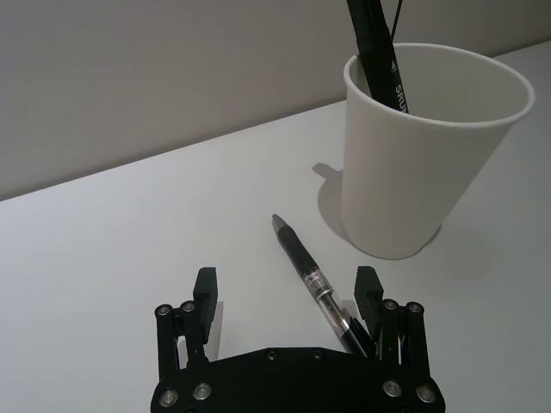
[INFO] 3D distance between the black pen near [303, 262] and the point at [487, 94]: 14.0 cm
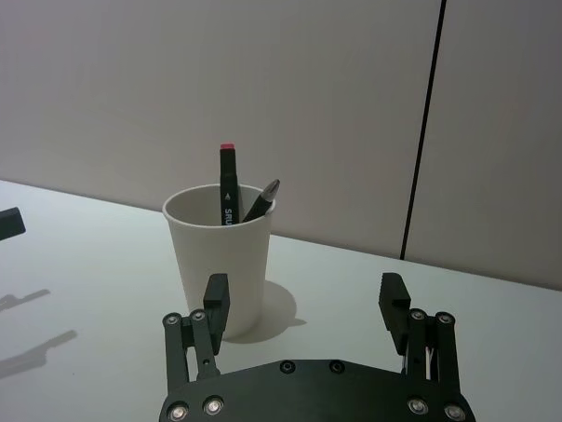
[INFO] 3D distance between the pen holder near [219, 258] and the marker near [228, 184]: 7.4 cm
